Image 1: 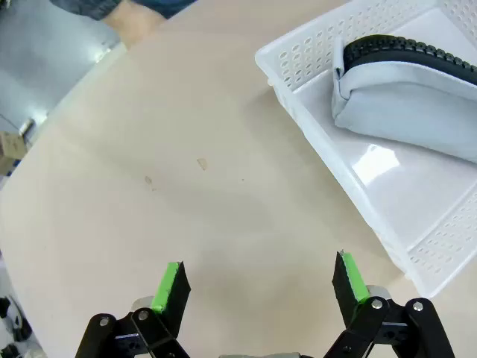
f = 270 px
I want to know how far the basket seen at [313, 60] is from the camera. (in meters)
That's 0.221 m.
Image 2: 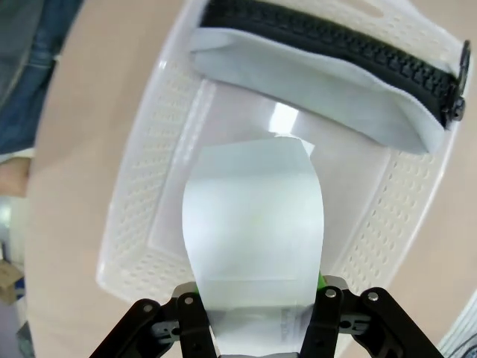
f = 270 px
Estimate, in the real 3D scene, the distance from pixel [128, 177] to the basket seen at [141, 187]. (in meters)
About 0.024 m.
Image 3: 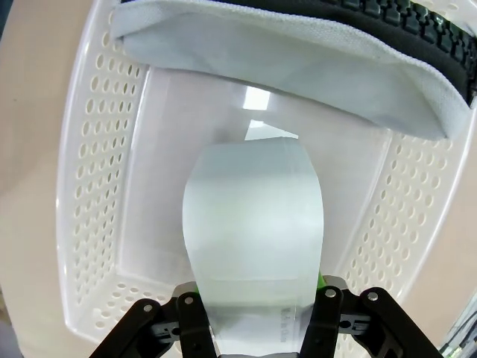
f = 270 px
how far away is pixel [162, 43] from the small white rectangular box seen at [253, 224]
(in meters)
Roughly 0.099 m in a straight line.
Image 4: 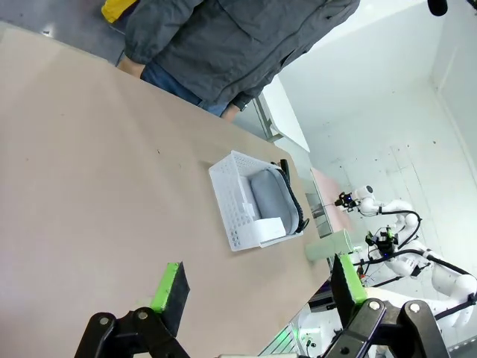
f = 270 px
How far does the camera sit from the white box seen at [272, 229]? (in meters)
The white box seen at [272, 229] sits about 0.586 m away.
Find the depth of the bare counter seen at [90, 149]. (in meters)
Close to 0.354 m.
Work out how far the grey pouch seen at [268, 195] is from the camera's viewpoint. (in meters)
About 0.721 m from the camera.
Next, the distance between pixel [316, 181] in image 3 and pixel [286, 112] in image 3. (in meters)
That's roughly 0.106 m.
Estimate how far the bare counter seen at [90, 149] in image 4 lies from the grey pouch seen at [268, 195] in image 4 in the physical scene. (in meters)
It's about 0.480 m.
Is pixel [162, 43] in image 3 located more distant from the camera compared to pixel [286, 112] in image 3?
nope
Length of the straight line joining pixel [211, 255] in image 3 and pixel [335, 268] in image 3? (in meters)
Looks like 0.157 m.
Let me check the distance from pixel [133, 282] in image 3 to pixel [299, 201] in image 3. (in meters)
0.182 m
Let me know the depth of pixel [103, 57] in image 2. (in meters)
Roughly 0.242 m.
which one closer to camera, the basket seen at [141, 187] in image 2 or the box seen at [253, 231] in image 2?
The closer one is the box.
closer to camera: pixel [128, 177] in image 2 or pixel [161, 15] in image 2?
Pixel [128, 177] in image 2, by the look of it.
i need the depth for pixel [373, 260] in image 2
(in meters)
Looks like 0.189 m.
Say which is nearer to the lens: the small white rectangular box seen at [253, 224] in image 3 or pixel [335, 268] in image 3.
The small white rectangular box seen at [253, 224] in image 3, I think.
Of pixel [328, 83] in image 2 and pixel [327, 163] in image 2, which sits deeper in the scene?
Pixel [327, 163] in image 2 lies farther out.
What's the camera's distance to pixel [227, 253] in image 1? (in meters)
Close to 0.245 m.
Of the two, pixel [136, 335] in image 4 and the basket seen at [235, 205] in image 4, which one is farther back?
It would be the basket seen at [235, 205] in image 4.
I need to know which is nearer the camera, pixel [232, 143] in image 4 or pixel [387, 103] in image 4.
Pixel [232, 143] in image 4 is closer to the camera.
